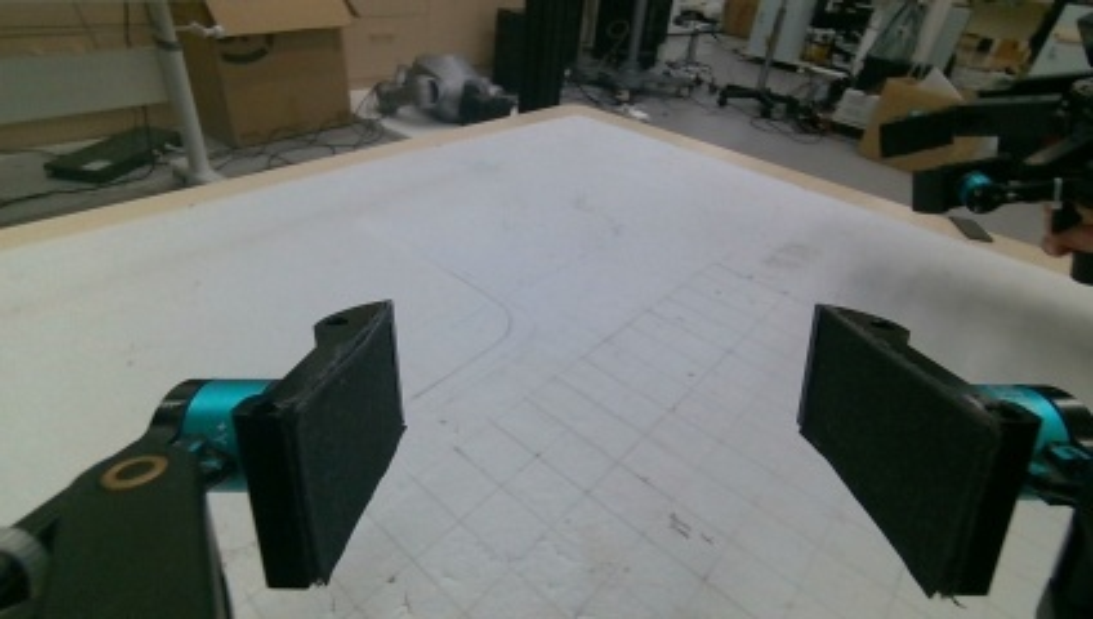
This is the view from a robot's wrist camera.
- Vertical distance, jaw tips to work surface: 4 inches.
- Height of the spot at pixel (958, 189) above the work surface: 3 inches.
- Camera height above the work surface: 6 inches.
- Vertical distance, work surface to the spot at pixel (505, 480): 0 inches.
